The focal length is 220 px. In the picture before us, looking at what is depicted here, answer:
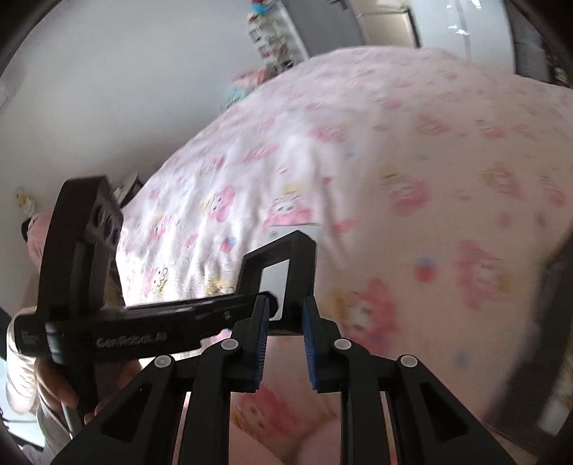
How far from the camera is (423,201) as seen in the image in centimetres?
25.3

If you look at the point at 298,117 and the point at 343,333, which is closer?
the point at 343,333

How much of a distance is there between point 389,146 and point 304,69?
32.69 inches

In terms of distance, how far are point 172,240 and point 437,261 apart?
1.430ft

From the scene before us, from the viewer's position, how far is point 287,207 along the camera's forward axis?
332mm

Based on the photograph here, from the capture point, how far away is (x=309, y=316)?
9.9 cm

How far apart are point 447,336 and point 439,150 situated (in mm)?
297

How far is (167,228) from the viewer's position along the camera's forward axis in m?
0.434

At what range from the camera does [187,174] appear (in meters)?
0.552

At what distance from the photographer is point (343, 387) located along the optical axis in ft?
0.209

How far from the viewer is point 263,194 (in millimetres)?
368

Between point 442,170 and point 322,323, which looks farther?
point 442,170

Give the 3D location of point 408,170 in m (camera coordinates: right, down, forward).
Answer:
(0.188, -0.116, 0.288)

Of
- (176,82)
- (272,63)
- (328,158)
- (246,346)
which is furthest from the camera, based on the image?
(272,63)

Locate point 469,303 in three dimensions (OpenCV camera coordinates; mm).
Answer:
(196, 61, 169)

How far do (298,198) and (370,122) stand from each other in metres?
0.247

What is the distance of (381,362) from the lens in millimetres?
72

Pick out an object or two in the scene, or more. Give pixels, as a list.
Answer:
- white wall (107, 89)
